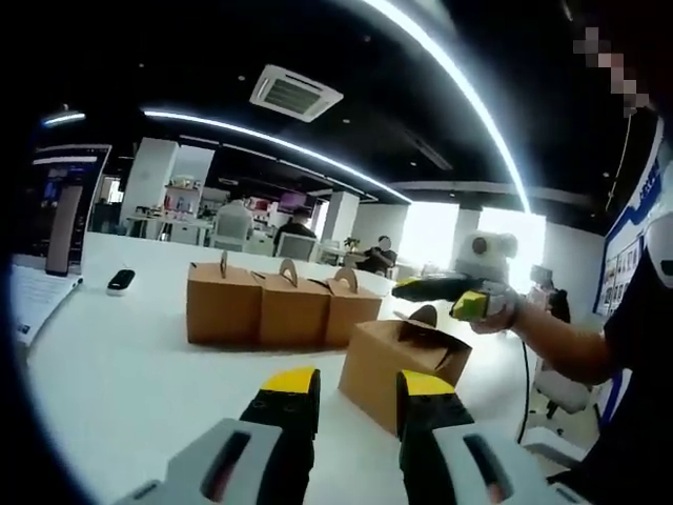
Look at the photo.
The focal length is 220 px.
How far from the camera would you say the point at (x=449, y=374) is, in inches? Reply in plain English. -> 6.9 inches or so.
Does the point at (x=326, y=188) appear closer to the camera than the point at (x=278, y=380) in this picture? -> no
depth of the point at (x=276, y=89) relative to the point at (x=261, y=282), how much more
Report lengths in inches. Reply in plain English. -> The point at (x=276, y=89) is farther by 56.3 inches.
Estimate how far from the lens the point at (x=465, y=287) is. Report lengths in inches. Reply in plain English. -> The point at (x=465, y=287) sits about 10.3 inches away.
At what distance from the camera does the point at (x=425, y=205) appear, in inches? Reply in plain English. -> That's 193.9 inches.
